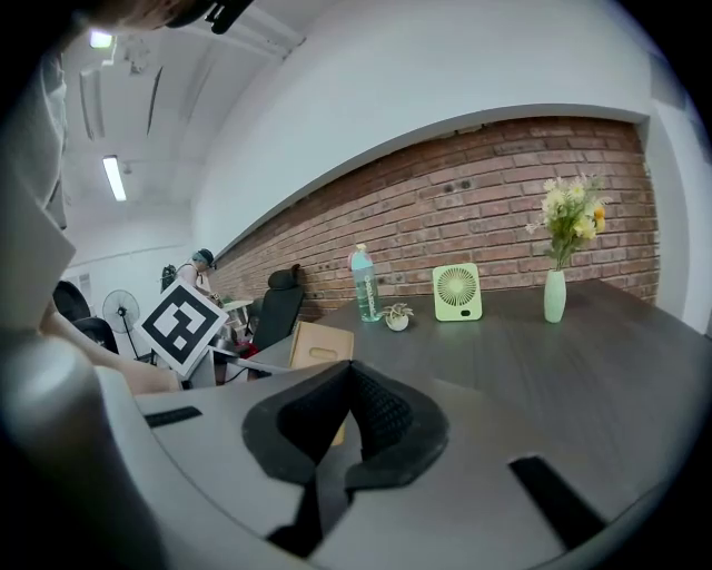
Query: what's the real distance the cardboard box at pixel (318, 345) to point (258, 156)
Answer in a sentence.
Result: The vector from the cardboard box at pixel (318, 345) to point (258, 156) has a length of 1.480m.
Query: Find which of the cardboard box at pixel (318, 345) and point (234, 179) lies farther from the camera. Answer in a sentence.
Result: Of the cardboard box at pixel (318, 345) and point (234, 179), the one sitting further away is point (234, 179).
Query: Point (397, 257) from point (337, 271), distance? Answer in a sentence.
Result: The vector from point (397, 257) to point (337, 271) has a length of 0.380m.
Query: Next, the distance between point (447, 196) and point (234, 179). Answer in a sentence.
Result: A string stretched from point (447, 196) to point (234, 179) would measure 1.812m.
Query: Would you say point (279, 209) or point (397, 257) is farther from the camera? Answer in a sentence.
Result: Of point (279, 209) and point (397, 257), the more distant from the viewpoint is point (279, 209).
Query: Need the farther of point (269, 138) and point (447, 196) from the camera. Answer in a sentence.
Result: Between point (269, 138) and point (447, 196), the greater distance from the camera belongs to point (269, 138).
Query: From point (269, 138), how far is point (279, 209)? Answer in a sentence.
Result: Measured in 3D, the distance from point (269, 138) to point (279, 209) is 0.550m.
